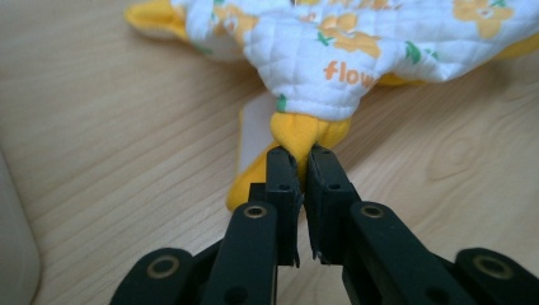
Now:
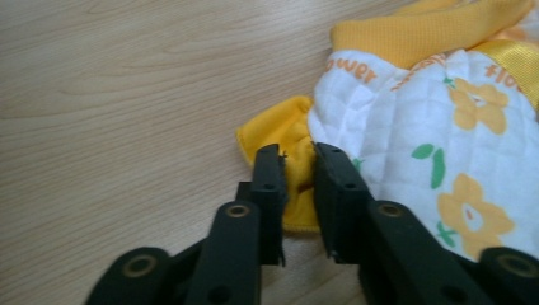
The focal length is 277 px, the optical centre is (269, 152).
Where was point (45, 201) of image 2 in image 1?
[36, 123]
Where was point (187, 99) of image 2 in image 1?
[129, 59]
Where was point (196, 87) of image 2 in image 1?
[134, 51]
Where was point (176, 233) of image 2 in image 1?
[128, 129]
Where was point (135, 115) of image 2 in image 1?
[93, 70]
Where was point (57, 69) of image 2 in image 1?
[31, 48]
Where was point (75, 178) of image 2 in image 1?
[56, 109]
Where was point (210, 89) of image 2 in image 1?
[144, 52]
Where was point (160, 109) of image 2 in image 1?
[111, 66]
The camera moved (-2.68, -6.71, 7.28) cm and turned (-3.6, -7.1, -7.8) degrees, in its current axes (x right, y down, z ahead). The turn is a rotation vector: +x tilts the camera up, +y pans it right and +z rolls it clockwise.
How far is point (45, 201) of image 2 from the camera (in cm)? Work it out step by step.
Match in image 1: (36, 123)
Lens distortion: small
With the camera's turn undone = (36, 123) rotated by (3.6, 7.1, 7.8) degrees = (94, 82)
Shift in y = 82 − 201 = -119 px
Pixels from centre = 82 − 152 = -70 px
Depth = (focal length × move down − pixels from centre × move ahead) / shift = (277 × (-6.71) − (-70) × 7.28) / (-119) = (-1858.67 − (-509.6)) / (-119) = -1349.07 / (-119) = 11.3 cm
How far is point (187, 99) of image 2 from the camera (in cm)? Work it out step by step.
Match in image 1: (129, 59)
Lens distortion: small
With the camera's turn undone = (129, 59) rotated by (3.6, 7.1, 7.8) degrees = (181, 29)
Shift in y = 29 − 99 = -70 px
Pixels from centre = 29 − 152 = -123 px
Depth = (focal length × move down − pixels from centre × move ahead) / shift = (277 × (-6.71) − (-123) × 7.28) / (-70) = (-1858.67 − (-895.44)) / (-70) = -963.23 / (-70) = 13.8 cm
